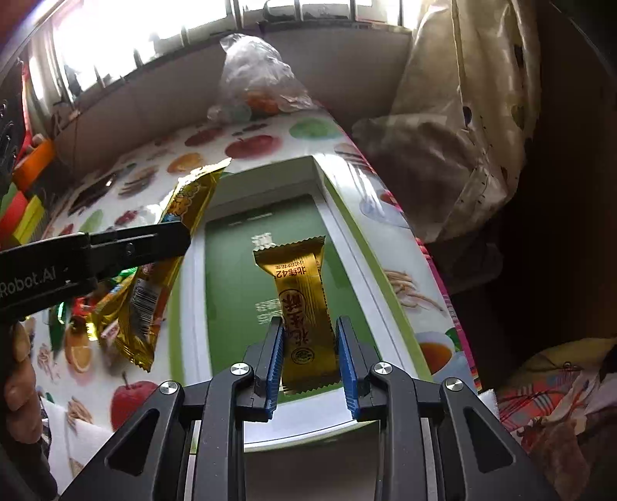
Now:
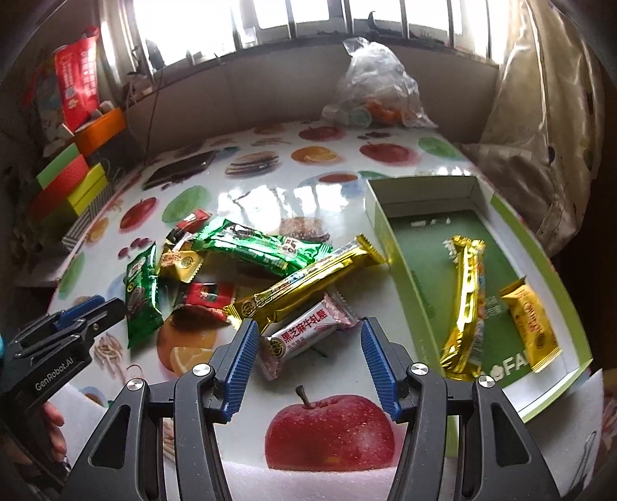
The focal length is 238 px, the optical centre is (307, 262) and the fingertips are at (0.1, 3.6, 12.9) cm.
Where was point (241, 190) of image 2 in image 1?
[124, 211]
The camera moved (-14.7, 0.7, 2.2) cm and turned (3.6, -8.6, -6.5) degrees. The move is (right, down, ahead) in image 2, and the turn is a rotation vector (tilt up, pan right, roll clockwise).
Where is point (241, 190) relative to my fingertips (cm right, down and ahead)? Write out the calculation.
In image 1: (124, 211)
Lens distortion: too large to triangulate
Depth by eye: about 31.4 cm
Right of the camera: about -9.4 cm
Down from the camera: about -10.0 cm
Offset = (right, down, depth) - fingertips = (-9.4, -10.0, 31.4) - (0.1, 3.6, 12.9) = (-9.5, -13.6, 18.5) cm
Between the fingers? no
